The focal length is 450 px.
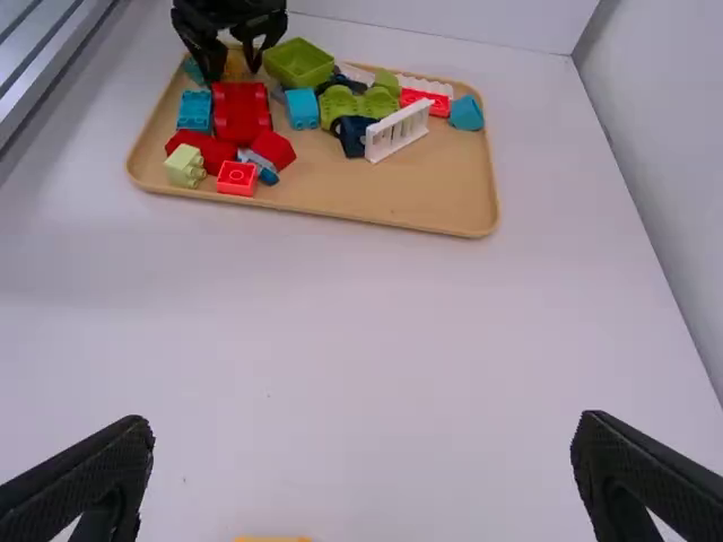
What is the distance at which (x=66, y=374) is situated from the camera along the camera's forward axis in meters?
0.321

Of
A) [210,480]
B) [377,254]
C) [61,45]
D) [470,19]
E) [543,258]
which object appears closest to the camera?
[210,480]

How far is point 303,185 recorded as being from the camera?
0.458 meters

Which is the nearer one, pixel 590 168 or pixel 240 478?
pixel 240 478

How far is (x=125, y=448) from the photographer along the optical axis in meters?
0.086

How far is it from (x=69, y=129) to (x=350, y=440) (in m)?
0.427

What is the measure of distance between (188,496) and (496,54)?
695mm

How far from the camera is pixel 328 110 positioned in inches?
19.44

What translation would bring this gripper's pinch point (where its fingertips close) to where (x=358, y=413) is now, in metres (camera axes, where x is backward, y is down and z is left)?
(-0.241, 0.070, 0.004)

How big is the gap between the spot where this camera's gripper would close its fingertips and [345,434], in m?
0.246

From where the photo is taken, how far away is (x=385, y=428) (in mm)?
333

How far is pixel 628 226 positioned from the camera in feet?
1.642

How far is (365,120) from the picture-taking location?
0.481 metres

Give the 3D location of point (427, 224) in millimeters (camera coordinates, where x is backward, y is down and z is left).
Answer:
(-442, -52, -64)

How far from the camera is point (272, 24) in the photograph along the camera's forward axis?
0.483m

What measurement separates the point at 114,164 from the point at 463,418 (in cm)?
40.8

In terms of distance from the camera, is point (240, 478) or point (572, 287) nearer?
point (240, 478)

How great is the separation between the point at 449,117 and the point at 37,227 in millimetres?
454

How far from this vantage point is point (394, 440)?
32.9 cm

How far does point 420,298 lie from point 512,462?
0.152 m

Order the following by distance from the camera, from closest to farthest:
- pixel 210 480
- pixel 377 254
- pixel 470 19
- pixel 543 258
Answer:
pixel 210 480, pixel 377 254, pixel 543 258, pixel 470 19

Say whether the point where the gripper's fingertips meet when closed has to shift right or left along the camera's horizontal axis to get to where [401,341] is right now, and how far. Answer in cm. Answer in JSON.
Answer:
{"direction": "right", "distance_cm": 3.2}

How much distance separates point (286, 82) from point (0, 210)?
312 mm

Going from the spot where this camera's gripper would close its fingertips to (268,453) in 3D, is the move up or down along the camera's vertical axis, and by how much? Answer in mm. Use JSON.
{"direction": "down", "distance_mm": 90}

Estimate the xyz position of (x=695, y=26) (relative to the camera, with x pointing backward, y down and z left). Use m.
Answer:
(-0.493, -0.280, -0.373)

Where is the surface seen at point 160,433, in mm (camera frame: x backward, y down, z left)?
(-309, 110, 142)

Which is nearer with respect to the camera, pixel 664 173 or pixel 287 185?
pixel 287 185
